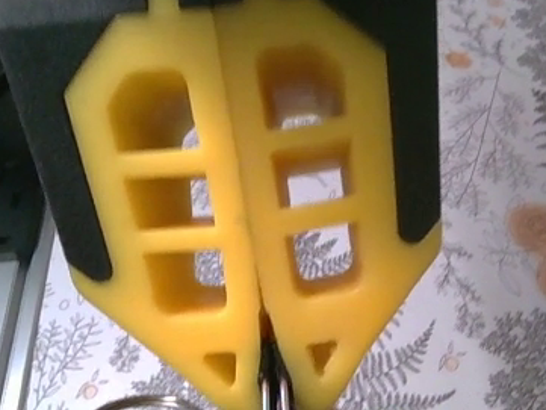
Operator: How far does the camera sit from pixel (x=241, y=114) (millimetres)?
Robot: 75
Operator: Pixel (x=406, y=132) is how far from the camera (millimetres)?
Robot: 77
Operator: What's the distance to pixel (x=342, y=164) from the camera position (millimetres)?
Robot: 81
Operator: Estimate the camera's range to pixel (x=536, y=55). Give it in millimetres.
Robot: 488
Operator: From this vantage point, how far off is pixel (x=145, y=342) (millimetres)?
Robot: 88
